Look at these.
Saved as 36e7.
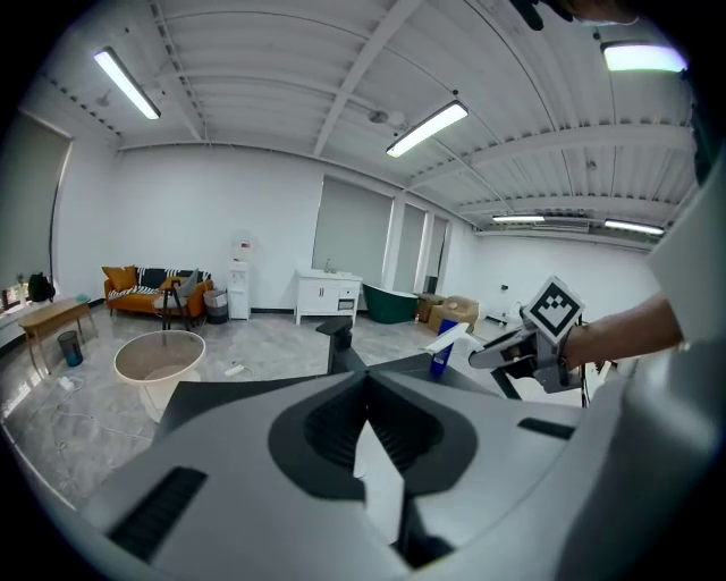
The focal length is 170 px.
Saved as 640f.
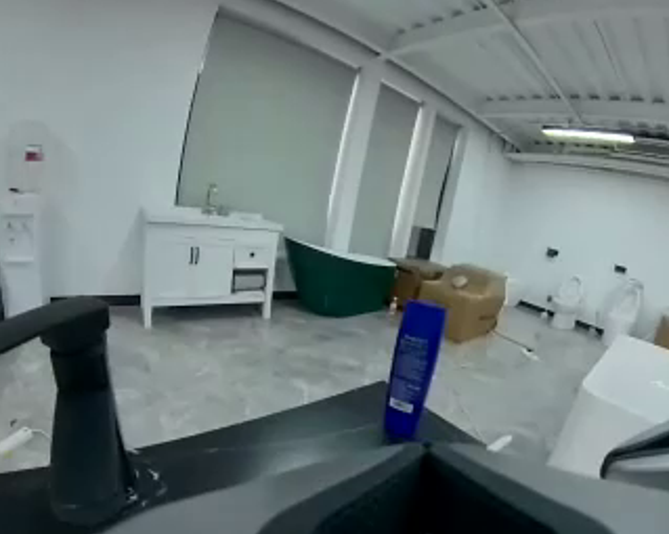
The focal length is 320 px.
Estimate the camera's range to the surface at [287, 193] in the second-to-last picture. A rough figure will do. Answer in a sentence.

In camera coordinates, the surface at [287, 193] in the second-to-last picture has a depth of 2.4 m.

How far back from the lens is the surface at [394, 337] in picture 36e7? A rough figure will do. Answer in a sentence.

From where the picture was taken, the surface at [394, 337] in picture 36e7 is about 2.5 m away.

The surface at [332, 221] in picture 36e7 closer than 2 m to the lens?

No.

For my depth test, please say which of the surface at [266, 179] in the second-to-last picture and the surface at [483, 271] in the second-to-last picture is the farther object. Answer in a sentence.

Depth comparison of the surface at [266, 179] in the second-to-last picture and the surface at [483, 271] in the second-to-last picture: the farther is the surface at [483, 271] in the second-to-last picture.

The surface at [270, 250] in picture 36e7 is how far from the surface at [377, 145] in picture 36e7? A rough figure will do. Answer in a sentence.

Between the surface at [377, 145] in picture 36e7 and the surface at [270, 250] in picture 36e7, the distance is 2.3 m.

